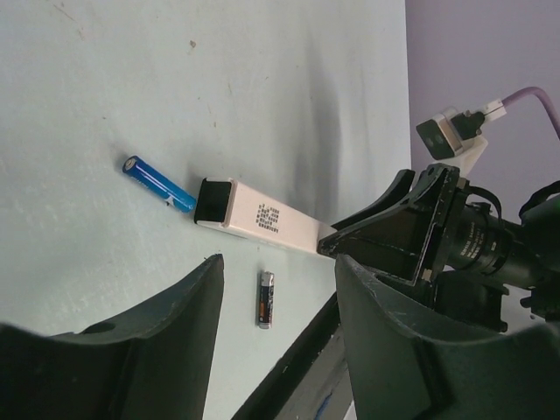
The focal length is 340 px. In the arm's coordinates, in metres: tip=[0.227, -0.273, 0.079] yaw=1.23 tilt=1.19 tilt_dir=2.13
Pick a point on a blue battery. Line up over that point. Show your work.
Blue battery: pixel (135, 166)
Where the gripper would land: (167, 240)
Error right in the picture ≈ -0.024 m
Error up in the picture ≈ 0.039 m
Picture right, in the arm's axes = (cos(yaw), sin(yaw)) = (cos(1.23), sin(1.23)) = (0.334, 0.942)
Picture up, in the arm's axes = (-sin(yaw), cos(yaw)) = (-0.942, 0.334)
Move = error right × picture right + error up × picture up = -0.024 × (0.334, 0.942) + 0.039 × (-0.942, 0.334) = (-0.045, -0.010) m
Target = tip + move = (0.227, -0.273) + (-0.045, -0.010) = (0.182, -0.283) m
Length of the move = √((-0.045)² + (-0.010)²) = 0.046 m
Already lined up (within 0.02 m)? 0.046 ≥ 0.02, so no
